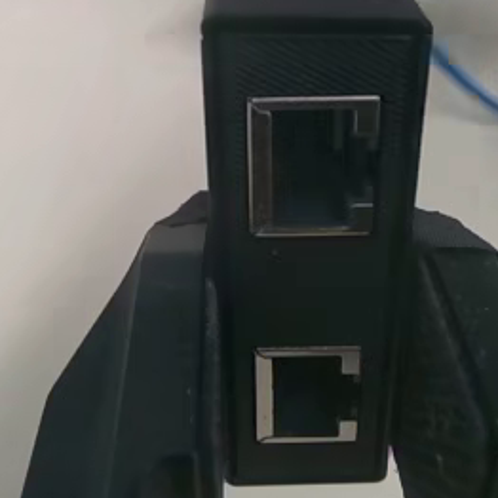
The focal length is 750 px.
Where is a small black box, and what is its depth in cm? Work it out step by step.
Pixel: (314, 31)
Endpoints: (211, 198), (413, 198)
Apparent span = 413 - 211 = 202 px
Real span: about 2.0 cm
Depth = focal length * real span / apparent span = 750 * 2.0 / 202 = 7.4 cm
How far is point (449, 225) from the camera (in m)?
0.082
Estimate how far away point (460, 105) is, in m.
0.348
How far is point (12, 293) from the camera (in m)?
0.225
